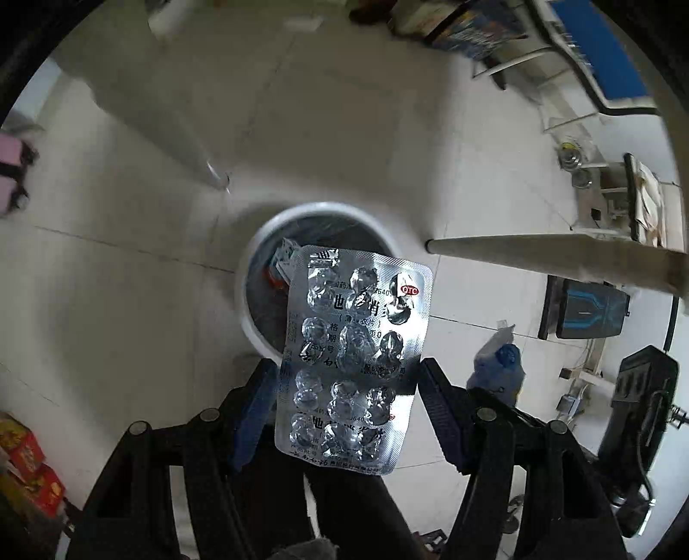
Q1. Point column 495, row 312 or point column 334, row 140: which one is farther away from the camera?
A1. point column 495, row 312

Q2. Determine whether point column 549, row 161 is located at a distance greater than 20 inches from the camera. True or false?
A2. true

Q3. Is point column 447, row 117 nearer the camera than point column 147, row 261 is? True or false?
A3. false

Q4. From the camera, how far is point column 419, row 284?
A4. roughly 5.0 inches

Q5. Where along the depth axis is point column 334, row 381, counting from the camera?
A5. roughly 5.1 inches

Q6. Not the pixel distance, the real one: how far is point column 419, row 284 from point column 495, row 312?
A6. roughly 34.2 inches

